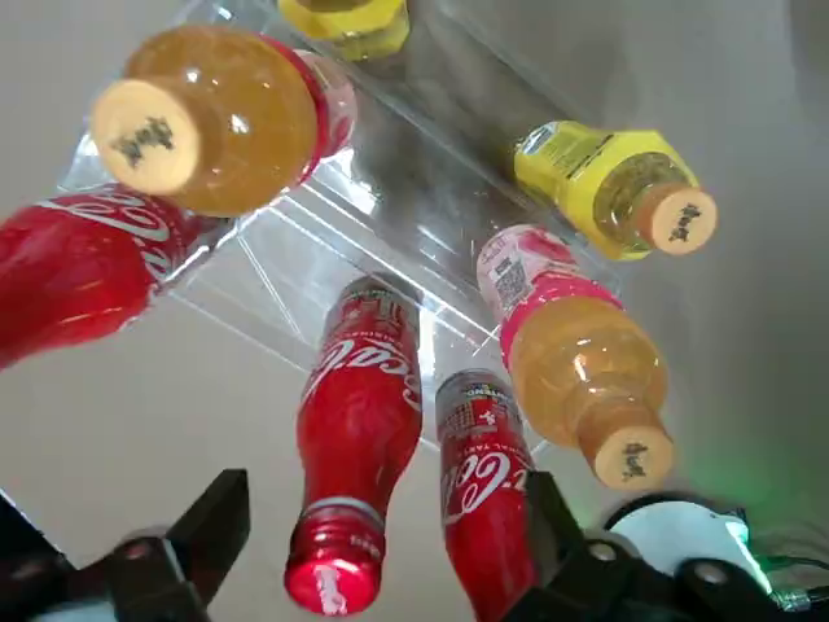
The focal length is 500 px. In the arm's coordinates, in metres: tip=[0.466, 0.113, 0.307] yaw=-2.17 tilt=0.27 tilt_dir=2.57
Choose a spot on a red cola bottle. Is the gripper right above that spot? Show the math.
Red cola bottle: pixel (360, 420)
Where the gripper would land: (395, 414)
Gap right in the image: about -0.012 m
Gap up in the image: about 0.002 m
Image right, in the arm's axes = (cos(yaw), sin(yaw)) = (cos(-2.17), sin(-2.17)) = (-0.564, -0.826)
Image up, in the arm's axes = (-sin(yaw), cos(yaw)) = (0.826, -0.564)
Move = gap right * image right + gap up * image up = -0.012 * (-0.564, -0.826) + 0.002 * (0.826, -0.564) = (0.008, 0.009) m
New position = tip + move = (0.466, 0.113) + (0.008, 0.009) = (0.474, 0.122) m
Length of the move = sqrt(0.008^2 + 0.009^2) = 0.012 m
Lined up (within 0.02 m)? 0.012 < 0.02, so yes
